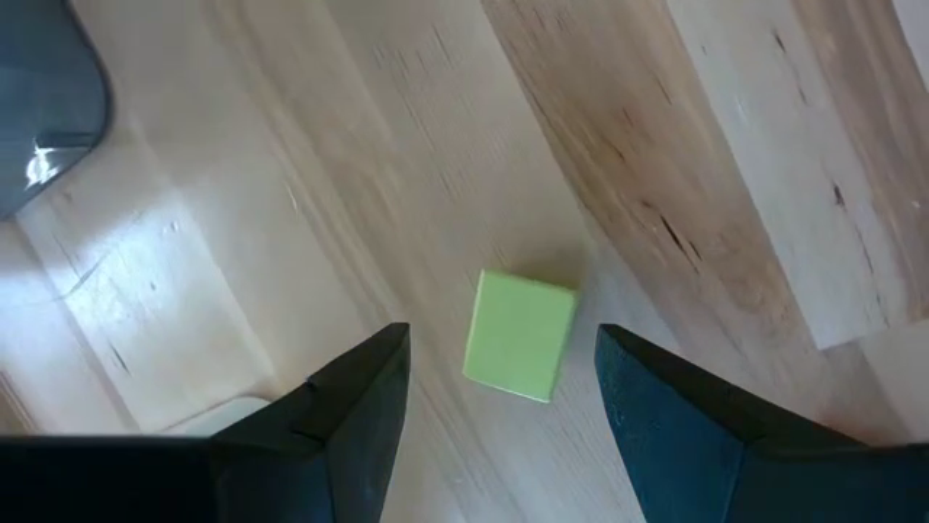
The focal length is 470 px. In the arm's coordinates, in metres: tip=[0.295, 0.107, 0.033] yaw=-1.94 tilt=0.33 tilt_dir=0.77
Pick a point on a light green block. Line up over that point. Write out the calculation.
Light green block: pixel (518, 334)
Spot straight below the gripper: (533, 309)
Error right in the picture ≈ -0.004 m
Error up in the picture ≈ -0.008 m
Picture right, in the arm's axes = (cos(yaw), sin(yaw)) = (cos(-1.94), sin(-1.94)) = (-0.361, -0.933)
Picture up, in the arm's axes = (-sin(yaw), cos(yaw)) = (0.933, -0.361)
Move = error right × picture right + error up × picture up = -0.004 × (-0.361, -0.933) + (-0.008) × (0.933, -0.361) = (-0.006, 0.007) m
Goal = tip + move = (0.295, 0.107) + (-0.006, 0.007) = (0.289, 0.114) m
Length of the move = √((-0.006)² + 0.007²) = 0.009 m
Lined up before moving (within 0.02 m)? 0.009 < 0.02, so yes
